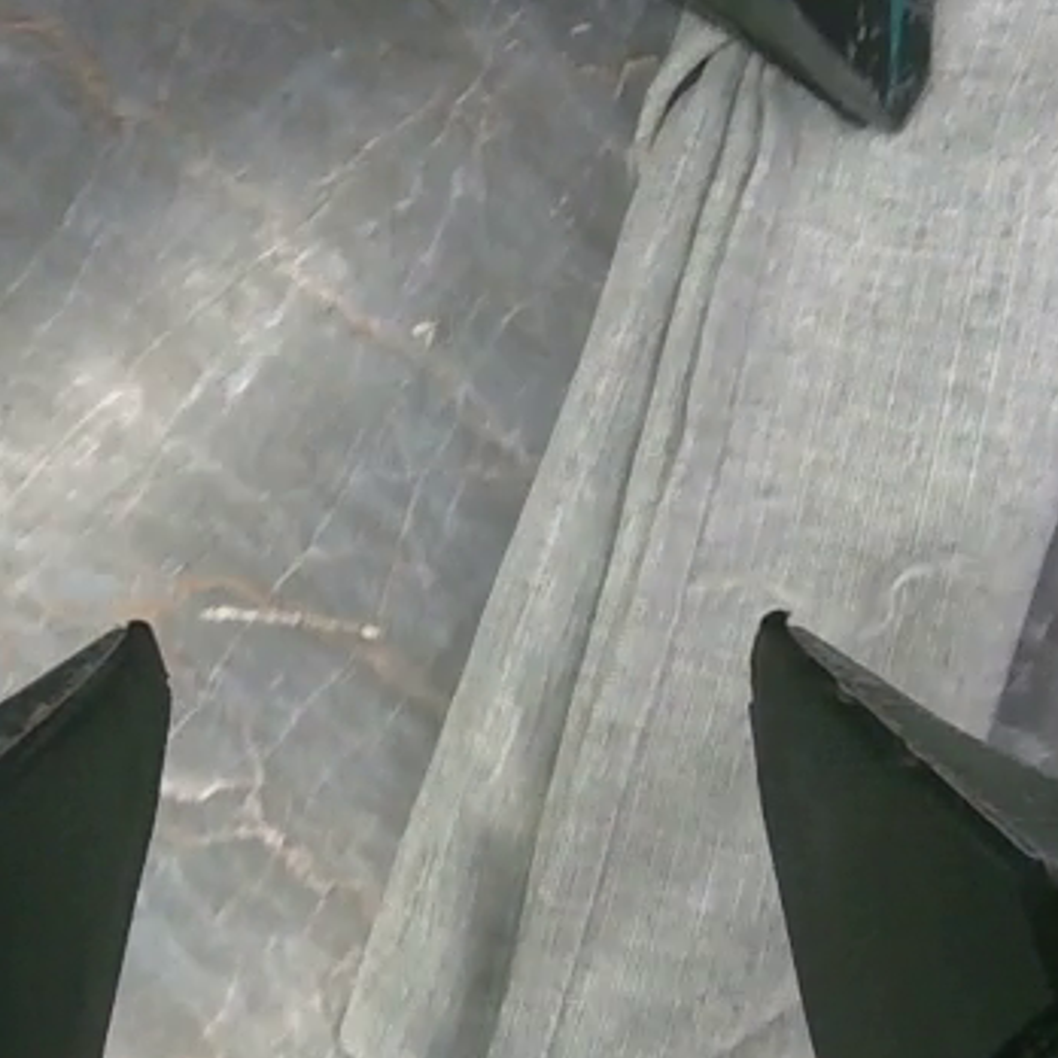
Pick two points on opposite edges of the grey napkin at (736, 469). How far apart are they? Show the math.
Actual size ≈ 8.4 cm
Opposite edges: (564, 415), (1039, 566)
Size in pixels = √((1039 - 564)² + (566 - 415)²) = 498 px
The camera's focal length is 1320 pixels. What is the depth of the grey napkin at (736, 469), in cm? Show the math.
Distance from the camera = focal length · actual size / size in pixels = 1320 · 8.4 / 498 = 22.3 cm
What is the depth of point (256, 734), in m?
0.24
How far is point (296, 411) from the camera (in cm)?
24.3
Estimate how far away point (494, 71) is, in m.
0.24
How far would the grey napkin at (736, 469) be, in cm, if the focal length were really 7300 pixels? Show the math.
Distance from the camera = focal length · actual size / size in pixels = 7300 · 8.4 / 498 = 123.1 cm
